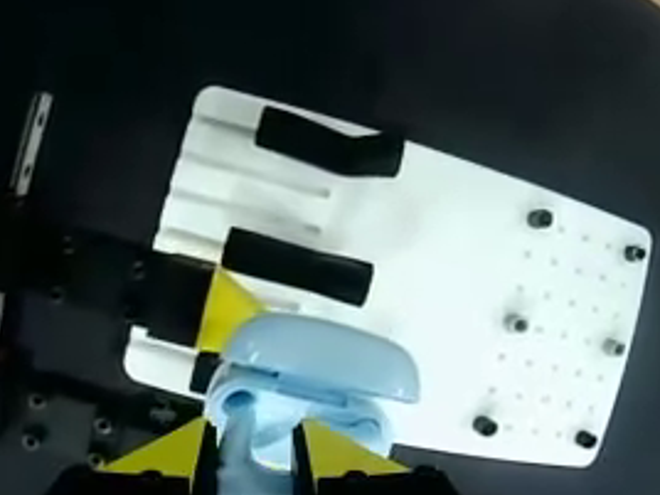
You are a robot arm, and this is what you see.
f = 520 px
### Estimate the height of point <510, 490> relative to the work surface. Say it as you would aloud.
Zero millimetres.

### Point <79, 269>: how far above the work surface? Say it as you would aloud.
One hundred thirty-four millimetres.

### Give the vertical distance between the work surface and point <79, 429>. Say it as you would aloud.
One hundred twenty-nine millimetres.

